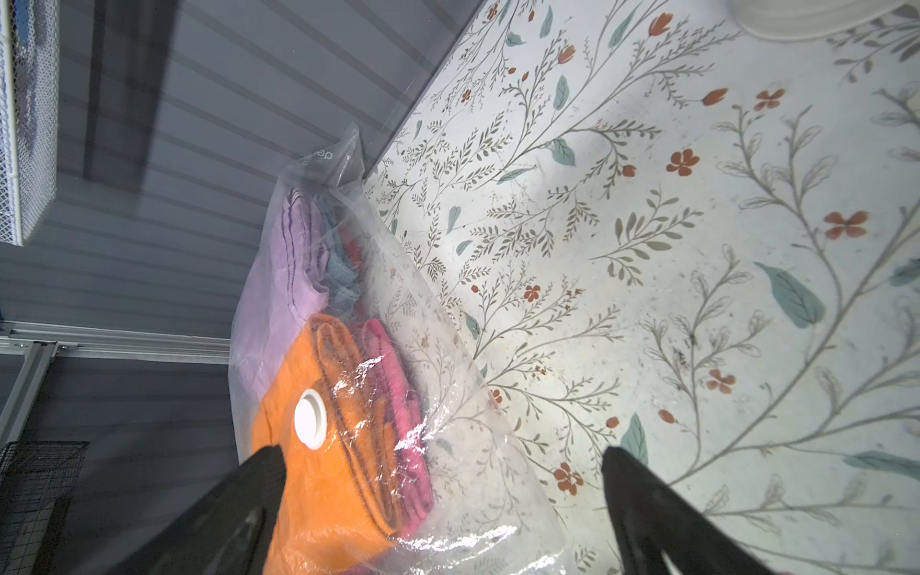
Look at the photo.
Q: Tell me how much farther the gripper must advance to line up with the deep pink-red garment near (385,374).
a: 11.6 cm b: 38.3 cm c: 21.1 cm d: 69.6 cm
A: c
Q: What's the lateral misalignment of the deep pink-red garment near (385,374) relative to the jaws?
a: 7.1 cm to the right b: 7.1 cm to the left
A: b
